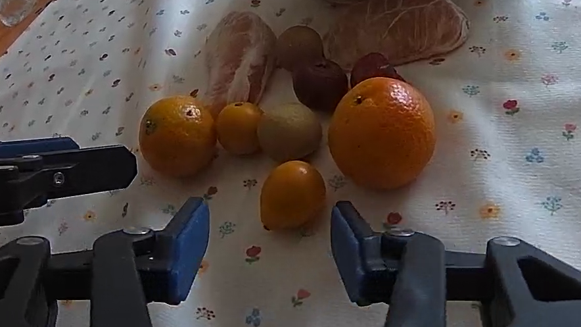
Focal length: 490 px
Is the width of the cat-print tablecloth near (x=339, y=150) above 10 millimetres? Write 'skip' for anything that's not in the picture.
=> skip
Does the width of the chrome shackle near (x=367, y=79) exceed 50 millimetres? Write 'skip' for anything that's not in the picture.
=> skip
